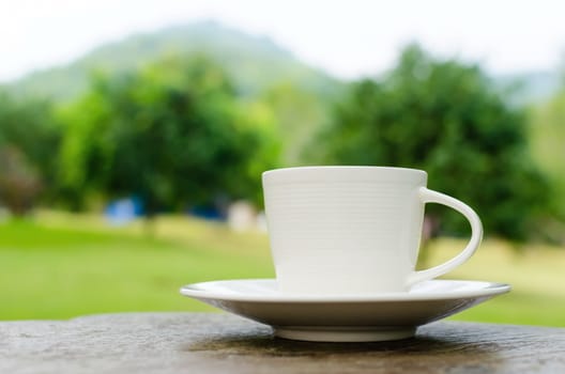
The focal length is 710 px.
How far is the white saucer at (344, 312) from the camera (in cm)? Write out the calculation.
Edges: (180, 289), (503, 293)
True span ≈ 28.6 cm
Span in the image = √((503 - 180)² + (293 - 289)²) = 323 px
Distance = focal length · true span / span in the image = 710 · 28.6 / 323 = 62.9 cm
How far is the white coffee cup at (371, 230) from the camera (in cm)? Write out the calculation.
Edges: (267, 227), (482, 227)
True span ≈ 21.4 cm
Span in the image = 482 - 267 = 215 px
Distance = focal length · true span / span in the image = 710 · 21.4 / 215 = 70.7 cm
